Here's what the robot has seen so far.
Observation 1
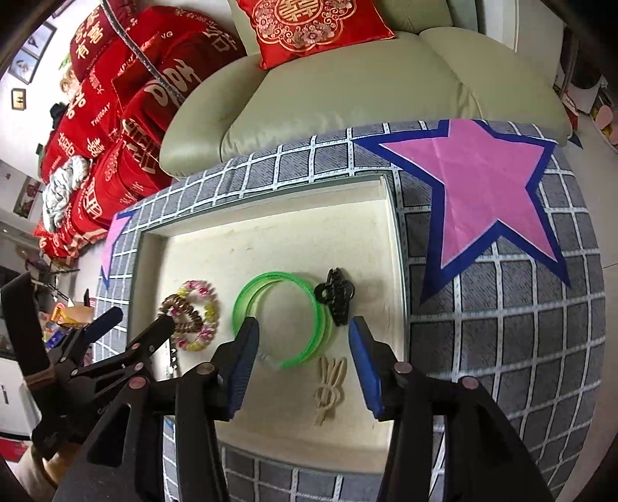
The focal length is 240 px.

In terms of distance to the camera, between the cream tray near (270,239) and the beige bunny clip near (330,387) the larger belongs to the cream tray.
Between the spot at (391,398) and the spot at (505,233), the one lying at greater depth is the spot at (505,233).
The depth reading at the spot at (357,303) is 6.8 inches.
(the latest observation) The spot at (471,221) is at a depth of 6.1 inches.
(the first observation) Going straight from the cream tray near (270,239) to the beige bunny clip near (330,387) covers 5.4 inches.
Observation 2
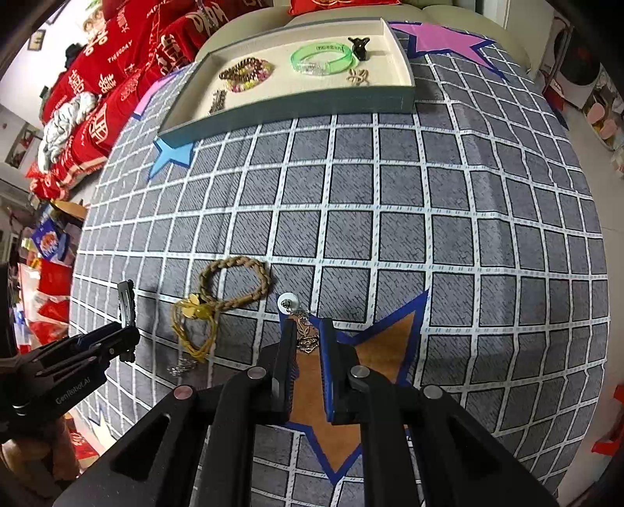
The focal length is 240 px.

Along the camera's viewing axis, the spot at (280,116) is 8.1 inches out.
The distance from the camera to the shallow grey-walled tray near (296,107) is 7.6 inches.
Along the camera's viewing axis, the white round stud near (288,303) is 5.2 inches out.
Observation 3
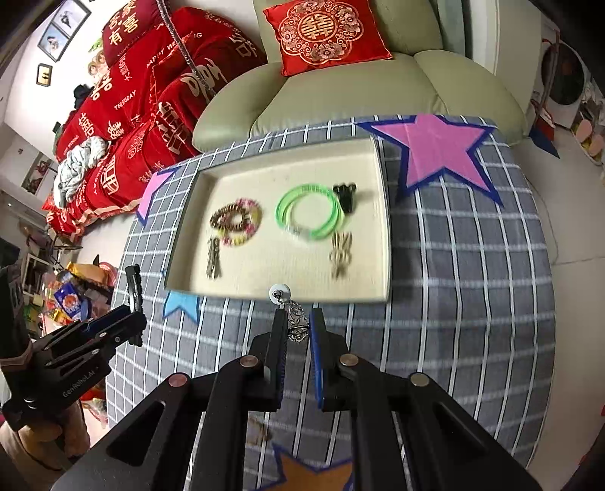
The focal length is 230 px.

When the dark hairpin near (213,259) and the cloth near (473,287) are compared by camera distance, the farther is the dark hairpin.
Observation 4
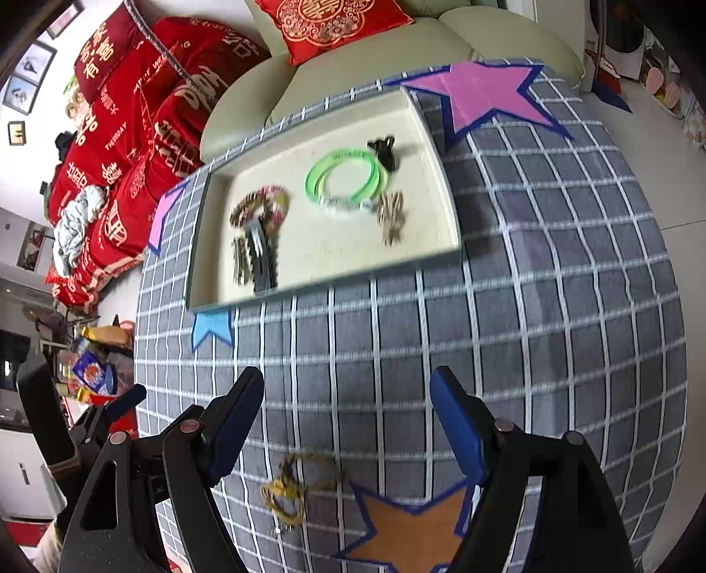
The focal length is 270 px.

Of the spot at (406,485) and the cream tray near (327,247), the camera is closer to the spot at (406,485).
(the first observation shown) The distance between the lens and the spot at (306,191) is 7.1 inches.
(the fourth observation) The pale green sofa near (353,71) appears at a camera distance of 18.1 inches.
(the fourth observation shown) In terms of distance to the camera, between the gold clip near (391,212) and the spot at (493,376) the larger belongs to the gold clip near (391,212).
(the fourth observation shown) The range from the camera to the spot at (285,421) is 9.3 inches.
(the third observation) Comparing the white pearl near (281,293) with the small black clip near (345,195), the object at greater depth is the small black clip.
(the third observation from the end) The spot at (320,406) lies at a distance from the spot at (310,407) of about 0.3 inches.
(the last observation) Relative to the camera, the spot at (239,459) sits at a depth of 9.7 inches.
